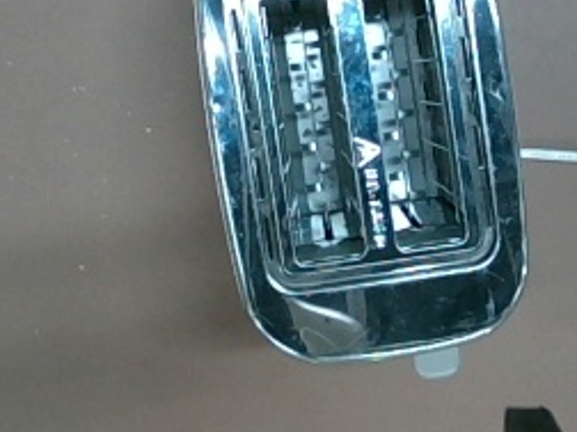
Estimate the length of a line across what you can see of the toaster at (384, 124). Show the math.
Actual span ≈ 15.4 cm
Edge pixels: (214, 145), (514, 108)
Apparent span = √((514 - 214)² + (145 - 108)²) = 302 px
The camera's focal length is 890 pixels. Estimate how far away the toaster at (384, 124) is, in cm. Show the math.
Depth = focal length × actual span / apparent span = 890 × 15.4 / 302 = 45.4 cm
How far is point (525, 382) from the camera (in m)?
0.64
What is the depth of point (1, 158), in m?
0.63
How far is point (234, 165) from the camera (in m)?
0.45
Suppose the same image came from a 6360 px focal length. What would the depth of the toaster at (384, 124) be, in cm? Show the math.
Depth = focal length × actual span / apparent span = 6360 × 15.4 / 302 = 324.3 cm
